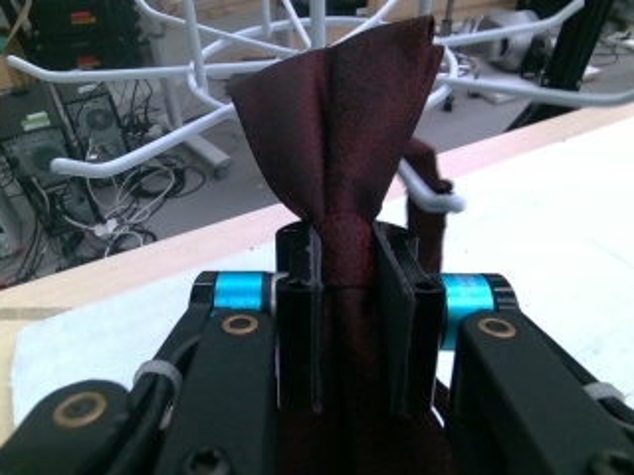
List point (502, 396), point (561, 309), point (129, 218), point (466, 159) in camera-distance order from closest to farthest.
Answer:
point (502, 396) < point (561, 309) < point (466, 159) < point (129, 218)

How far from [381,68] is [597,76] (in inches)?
111.51

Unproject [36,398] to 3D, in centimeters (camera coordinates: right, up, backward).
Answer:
(-18.6, -10.7, -27.6)

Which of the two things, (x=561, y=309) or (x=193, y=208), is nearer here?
(x=561, y=309)

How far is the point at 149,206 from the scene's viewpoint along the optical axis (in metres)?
1.484

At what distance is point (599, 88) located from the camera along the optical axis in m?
2.232

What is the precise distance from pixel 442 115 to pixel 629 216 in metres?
1.761

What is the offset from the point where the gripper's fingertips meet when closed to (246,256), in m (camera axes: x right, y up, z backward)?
(-0.067, -0.009, -0.262)

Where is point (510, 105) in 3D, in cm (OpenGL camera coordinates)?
(94.6, 64.8, -213.7)

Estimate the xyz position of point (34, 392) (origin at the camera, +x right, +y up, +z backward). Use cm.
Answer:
(-18.9, -10.4, -27.9)

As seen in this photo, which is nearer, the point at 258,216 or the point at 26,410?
the point at 26,410

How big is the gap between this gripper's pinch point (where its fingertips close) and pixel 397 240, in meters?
0.023

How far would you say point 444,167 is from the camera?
508 millimetres

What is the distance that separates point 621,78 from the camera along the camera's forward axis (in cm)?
231.4

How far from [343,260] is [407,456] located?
0.039 metres

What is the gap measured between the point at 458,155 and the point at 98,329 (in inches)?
17.03

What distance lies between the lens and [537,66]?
223.2cm

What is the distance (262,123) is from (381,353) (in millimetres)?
55

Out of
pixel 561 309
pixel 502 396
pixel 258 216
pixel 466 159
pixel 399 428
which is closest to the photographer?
pixel 502 396

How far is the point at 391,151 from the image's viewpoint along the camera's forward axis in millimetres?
92

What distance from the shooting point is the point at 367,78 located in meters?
0.089

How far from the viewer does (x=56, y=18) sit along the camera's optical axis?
7.016 feet

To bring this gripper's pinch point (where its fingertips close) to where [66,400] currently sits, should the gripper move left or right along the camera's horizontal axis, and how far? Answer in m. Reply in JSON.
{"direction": "left", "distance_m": 0.038}

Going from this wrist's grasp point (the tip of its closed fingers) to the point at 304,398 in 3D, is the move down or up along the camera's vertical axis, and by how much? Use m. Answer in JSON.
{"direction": "down", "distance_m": 0.023}

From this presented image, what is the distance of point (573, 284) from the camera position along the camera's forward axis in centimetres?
35.2

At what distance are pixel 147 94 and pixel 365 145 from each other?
7.356 feet
